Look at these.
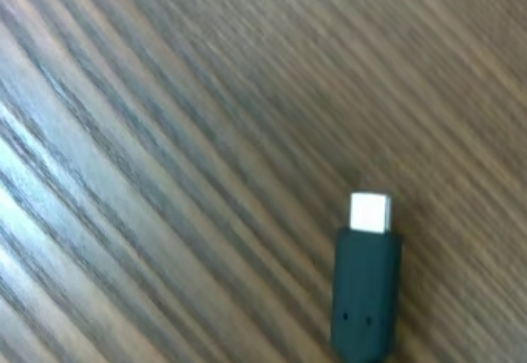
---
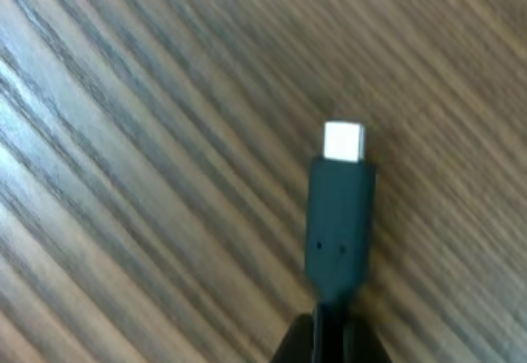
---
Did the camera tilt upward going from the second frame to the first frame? yes
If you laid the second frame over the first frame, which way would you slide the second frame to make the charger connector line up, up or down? down
